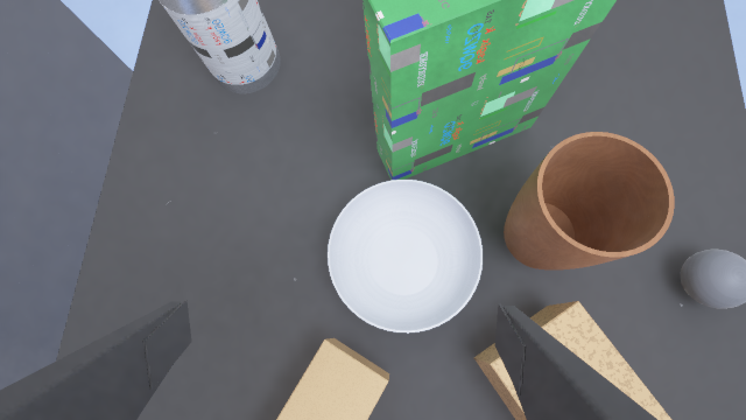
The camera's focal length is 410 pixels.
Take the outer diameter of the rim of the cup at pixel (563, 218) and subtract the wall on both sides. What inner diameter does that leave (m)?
0.069 m
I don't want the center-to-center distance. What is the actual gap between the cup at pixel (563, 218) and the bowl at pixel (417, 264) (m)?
0.023 m
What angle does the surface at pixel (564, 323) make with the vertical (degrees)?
90°
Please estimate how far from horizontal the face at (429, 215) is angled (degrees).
40°
